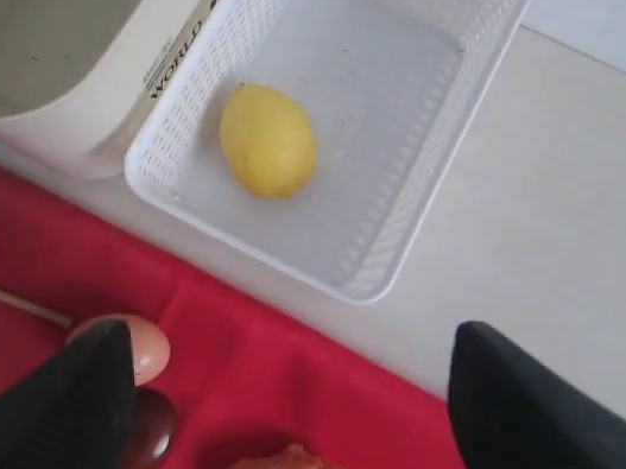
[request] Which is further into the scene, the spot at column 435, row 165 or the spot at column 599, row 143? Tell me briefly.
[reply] Probably the spot at column 599, row 143.
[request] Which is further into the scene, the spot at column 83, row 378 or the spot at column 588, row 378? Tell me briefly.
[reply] Probably the spot at column 588, row 378.
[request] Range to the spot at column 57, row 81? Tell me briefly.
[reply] Depth: 381mm.
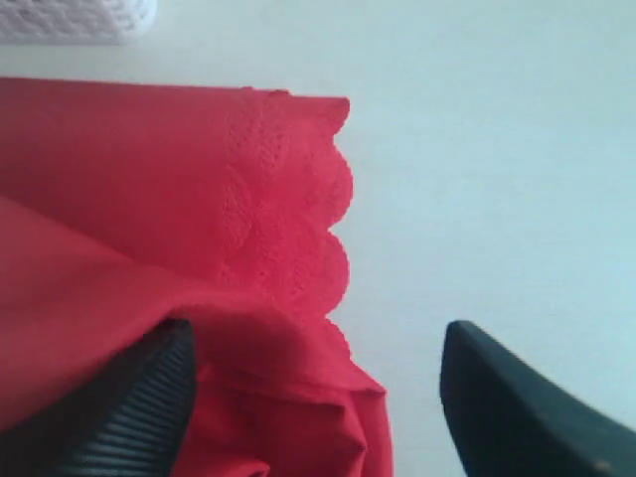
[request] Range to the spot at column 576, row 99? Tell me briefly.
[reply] Depth: 211mm.
